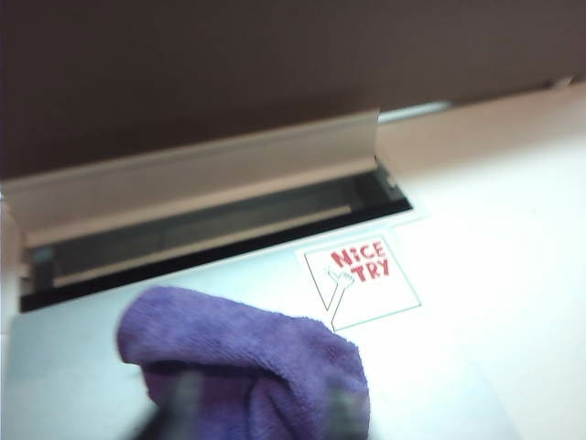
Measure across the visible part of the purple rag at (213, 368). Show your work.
Real size: about 14.1 cm
Endpoints: (118, 346), (368, 406)
Size in pixels = sqrt((368 - 118)^2 + (406 - 346)^2) = 257 px
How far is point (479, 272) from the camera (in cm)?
38.7
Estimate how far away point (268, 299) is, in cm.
33.7
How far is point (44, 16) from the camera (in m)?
0.29
